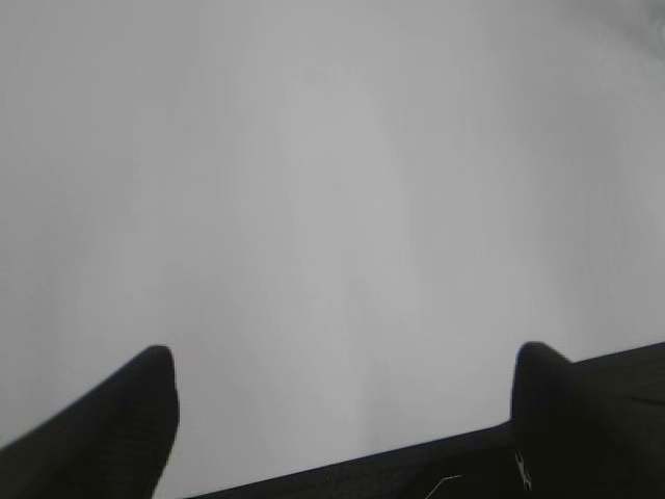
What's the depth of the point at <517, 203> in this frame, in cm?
Close to 34.5 cm.
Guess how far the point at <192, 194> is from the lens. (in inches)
I'd estimate 13.9 in.
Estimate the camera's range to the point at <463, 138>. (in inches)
It's roughly 14.3 in from the lens.
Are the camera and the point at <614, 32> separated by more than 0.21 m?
yep
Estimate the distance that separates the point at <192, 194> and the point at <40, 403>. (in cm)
Straight line: 15.6 cm.
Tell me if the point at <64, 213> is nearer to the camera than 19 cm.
nope
